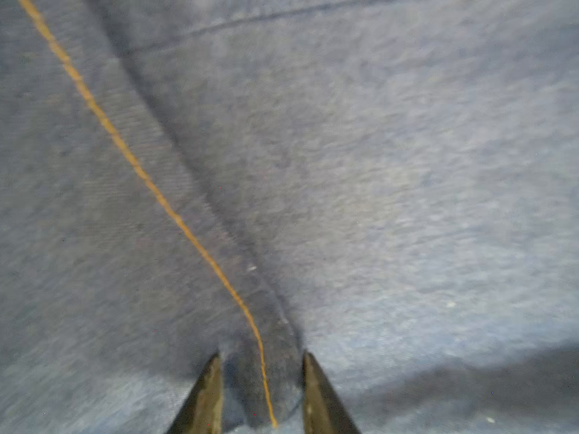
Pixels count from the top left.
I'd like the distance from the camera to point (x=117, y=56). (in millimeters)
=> It's about 62 mm away.
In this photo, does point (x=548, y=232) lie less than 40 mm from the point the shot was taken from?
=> no
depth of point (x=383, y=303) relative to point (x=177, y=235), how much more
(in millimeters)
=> I'd say 23 mm.
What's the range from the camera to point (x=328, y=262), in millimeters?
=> Roughly 85 mm.
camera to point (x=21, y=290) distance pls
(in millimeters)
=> Maybe 69 mm.
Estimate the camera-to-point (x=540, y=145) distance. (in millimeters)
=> Approximately 85 mm.
